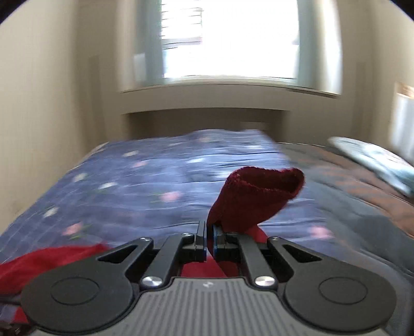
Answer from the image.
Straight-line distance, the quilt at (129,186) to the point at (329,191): 682 mm.
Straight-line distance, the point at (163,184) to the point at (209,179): 149 mm.
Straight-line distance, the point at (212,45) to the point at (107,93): 1216 mm.
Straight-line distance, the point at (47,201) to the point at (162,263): 721 mm.
